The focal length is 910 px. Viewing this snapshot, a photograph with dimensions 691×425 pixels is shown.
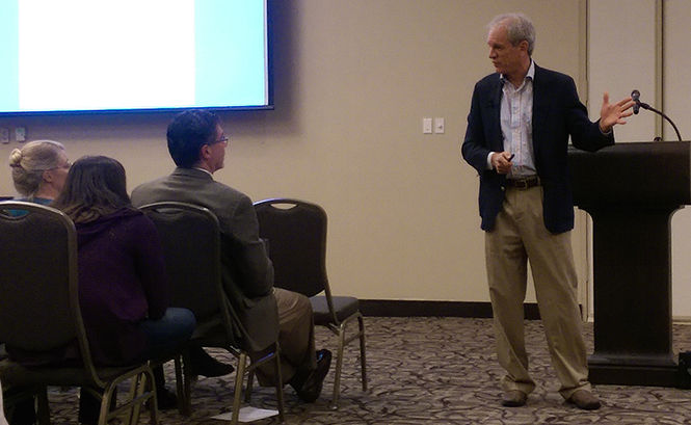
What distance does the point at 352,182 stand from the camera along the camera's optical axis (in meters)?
6.30

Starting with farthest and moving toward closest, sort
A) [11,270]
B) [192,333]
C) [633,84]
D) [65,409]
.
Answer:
[633,84]
[65,409]
[192,333]
[11,270]

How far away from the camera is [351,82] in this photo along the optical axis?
20.5 feet

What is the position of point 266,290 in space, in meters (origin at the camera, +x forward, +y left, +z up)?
(3.26, 0.28, -0.28)

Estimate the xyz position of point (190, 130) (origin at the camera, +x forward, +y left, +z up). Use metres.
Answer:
(3.36, 0.57, 0.30)

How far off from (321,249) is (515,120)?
3.04 feet

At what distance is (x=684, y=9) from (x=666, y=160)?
2411 millimetres

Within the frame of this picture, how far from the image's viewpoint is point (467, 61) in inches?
239

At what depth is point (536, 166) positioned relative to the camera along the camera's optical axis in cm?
353

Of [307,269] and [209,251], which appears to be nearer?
[209,251]

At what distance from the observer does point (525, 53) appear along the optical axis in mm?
3537

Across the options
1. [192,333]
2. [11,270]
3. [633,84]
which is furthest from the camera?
[633,84]

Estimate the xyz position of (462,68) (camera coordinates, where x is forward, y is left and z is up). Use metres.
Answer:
(6.09, -0.79, 0.97)

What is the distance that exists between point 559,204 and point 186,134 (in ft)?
4.71

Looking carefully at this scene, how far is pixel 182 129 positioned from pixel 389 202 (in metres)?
3.03

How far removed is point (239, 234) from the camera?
315 centimetres

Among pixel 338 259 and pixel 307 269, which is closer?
pixel 307 269

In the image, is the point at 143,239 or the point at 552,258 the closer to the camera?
the point at 143,239

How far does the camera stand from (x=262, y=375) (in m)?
3.62

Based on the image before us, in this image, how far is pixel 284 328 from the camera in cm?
351

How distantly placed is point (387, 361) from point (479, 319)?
154 cm

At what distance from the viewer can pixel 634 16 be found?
579 cm

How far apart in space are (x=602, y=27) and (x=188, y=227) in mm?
3728
